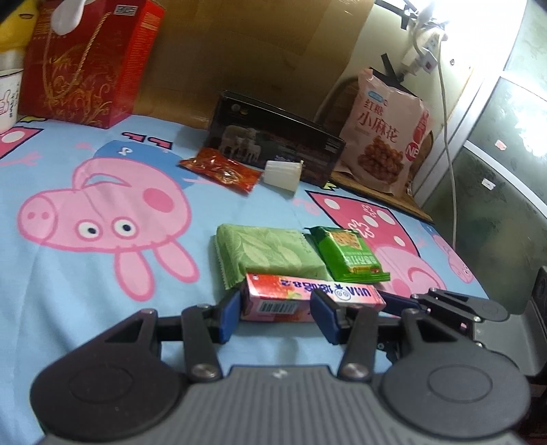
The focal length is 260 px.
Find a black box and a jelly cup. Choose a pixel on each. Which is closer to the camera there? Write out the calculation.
Black box: at (274, 144), depth ≈ 34.5 cm
Jelly cup: at (282, 175), depth ≈ 30.9 cm
Compare the depths: 30.9 < 34.5
Closer to the camera: jelly cup
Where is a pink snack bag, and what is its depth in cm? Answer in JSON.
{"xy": [386, 134], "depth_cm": 46.1}
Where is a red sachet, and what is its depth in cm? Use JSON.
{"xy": [222, 169], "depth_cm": 28.4}
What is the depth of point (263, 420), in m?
0.043
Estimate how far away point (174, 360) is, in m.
0.112
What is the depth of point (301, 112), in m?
0.487
